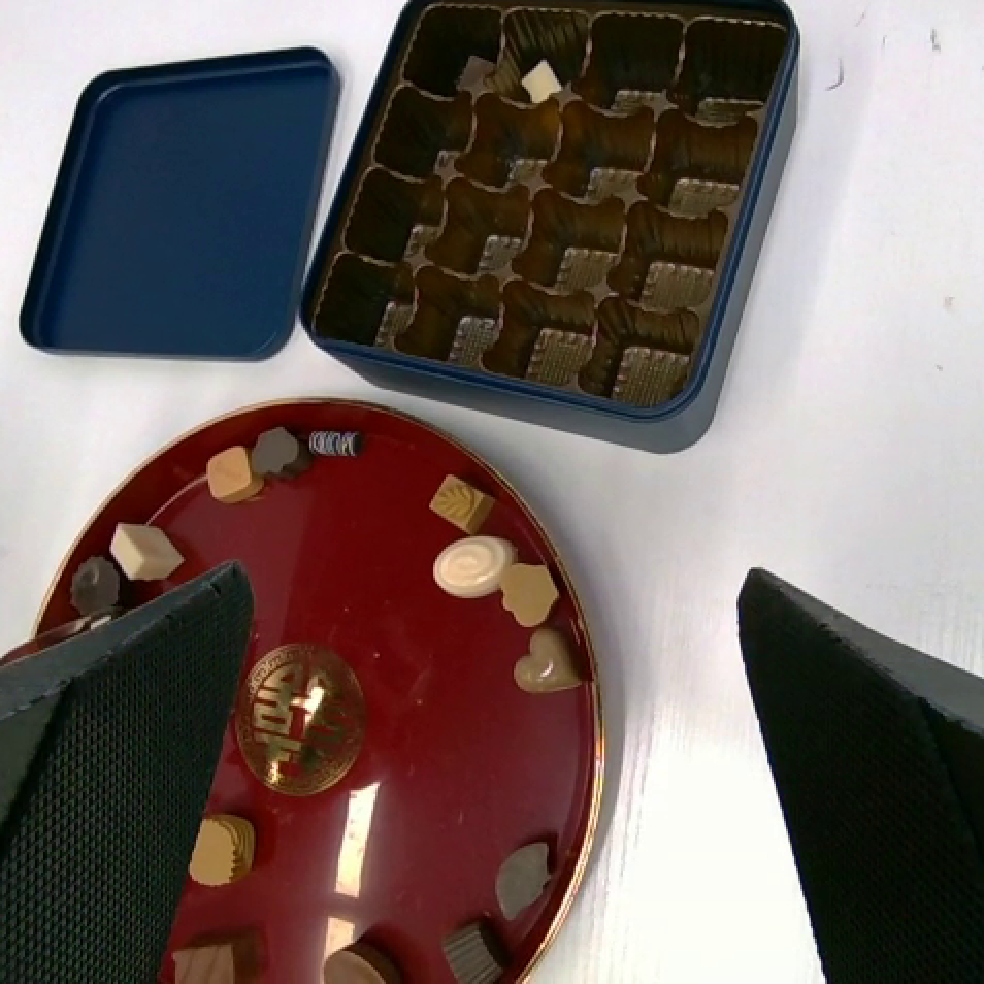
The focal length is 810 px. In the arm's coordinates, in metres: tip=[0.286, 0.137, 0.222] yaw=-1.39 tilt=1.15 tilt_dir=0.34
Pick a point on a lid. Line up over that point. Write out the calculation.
Lid: at (176, 240)
Going straight down, the gripper lands at: (659, 646)
Error right in the image ≈ -0.271 m
Error up in the image ≈ 0.237 m
Image right, in the arm's axes = (cos(yaw), sin(yaw)) = (cos(-1.39), sin(-1.39)) = (0.180, -0.984)
Image up, in the arm's axes = (-sin(yaw), cos(yaw)) = (0.984, 0.180)
Move = error right · image right + error up · image up = -0.271 · (0.180, -0.984) + 0.237 · (0.984, 0.180) = (0.184, 0.309) m
Target = tip + move = (0.286, 0.137) + (0.184, 0.309) = (0.470, 0.446) m
Length of the move = √(0.184² + 0.309²) = 0.360 m
Already lined up (within 0.02 m)? 0.360 ≥ 0.02, so no
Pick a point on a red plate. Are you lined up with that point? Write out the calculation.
Red plate: at (473, 768)
Going straight down, the gripper lands at: (659, 646)
Error right in the image ≈ -0.082 m
Error up in the image ≈ -0.052 m
Image right, in the arm's axes = (cos(yaw), sin(yaw)) = (cos(-1.39), sin(-1.39)) = (0.180, -0.984)
Image up, in the arm's axes = (-sin(yaw), cos(yaw)) = (0.984, 0.180)
Move = error right · image right + error up · image up = -0.082 · (0.180, -0.984) + (-0.052) · (0.984, 0.180) = (-0.066, 0.071) m
Target = tip + move = (0.286, 0.137) + (-0.066, 0.071) = (0.220, 0.208) m
Length of the move = √((-0.066)² + 0.071²) = 0.097 m
Lined up (within 0.02 m)? 0.097 ≥ 0.02, so no
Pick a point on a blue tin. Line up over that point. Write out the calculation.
Blue tin: at (533, 260)
Going straight down, the gripper lands at: (659, 646)
Error right in the image ≈ -0.047 m
Error up in the image ≈ 0.173 m
Image right, in the arm's axes = (cos(yaw), sin(yaw)) = (cos(-1.39), sin(-1.39)) = (0.180, -0.984)
Image up, in the arm's axes = (-sin(yaw), cos(yaw)) = (0.984, 0.180)
Move = error right · image right + error up · image up = -0.047 · (0.180, -0.984) + 0.173 · (0.984, 0.180) = (0.162, 0.077) m
Target = tip + move = (0.286, 0.137) + (0.162, 0.077) = (0.448, 0.214) m
Length of the move = √(0.162² + 0.077²) = 0.179 m
Already lined up (within 0.02 m)? 0.179 ≥ 0.02, so no
